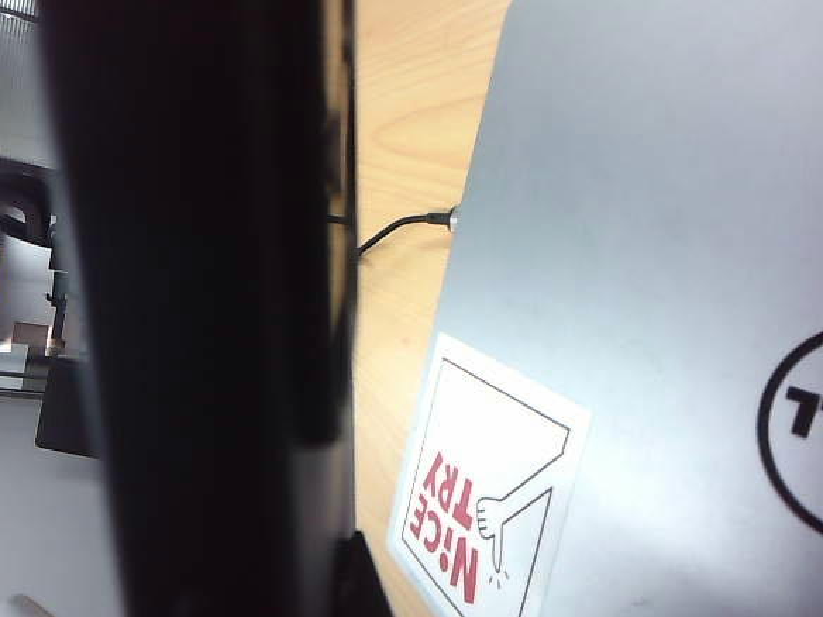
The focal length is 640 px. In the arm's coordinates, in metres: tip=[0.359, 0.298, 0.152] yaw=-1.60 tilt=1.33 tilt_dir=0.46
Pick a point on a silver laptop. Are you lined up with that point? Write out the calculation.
Silver laptop: pixel (636, 265)
Spot straight below the gripper: (730, 594)
Gap right in the picture ≈ -0.002 m
Gap up in the picture ≈ 0.078 m
Picture right, in the arm's axes = (cos(yaw), sin(yaw)) = (cos(-1.60), sin(-1.60)) = (-0.029, -1.000)
Picture up, in the arm's axes = (-sin(yaw), cos(yaw)) = (1.000, -0.029)
Move = gap right × picture right + gap up × picture up = -0.002 × (-0.029, -1.000) + 0.078 × (1.000, -0.029) = (0.078, 0.000) m
Target = tip + move = (0.359, 0.298) + (0.078, 0.000) = (0.437, 0.298) m
Distance to move = √(0.078² + 0.000²) = 0.078 m
Lined up (within 0.02 m)? 0.078 ≥ 0.02, so no
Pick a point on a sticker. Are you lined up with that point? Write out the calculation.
Sticker: pixel (495, 447)
Spot straight below the gripper: (730, 594)
Gap right in the picture ≈ -0.072 m
Gap up in the picture ≈ 0.047 m
Picture right, in the arm's axes = (cos(yaw), sin(yaw)) = (cos(-1.60), sin(-1.60)) = (-0.029, -1.000)
Picture up, in the arm's axes = (-sin(yaw), cos(yaw)) = (1.000, -0.029)
Move = gap right × picture right + gap up × picture up = -0.072 × (-0.029, -1.000) + 0.047 × (1.000, -0.029) = (0.049, 0.071) m
Target = tip + move = (0.359, 0.298) + (0.049, 0.071) = (0.408, 0.369) m
Distance to move = √(0.049² + 0.071²) = 0.086 m
Lined up (within 0.02 m)? 0.086 ≥ 0.02, so no
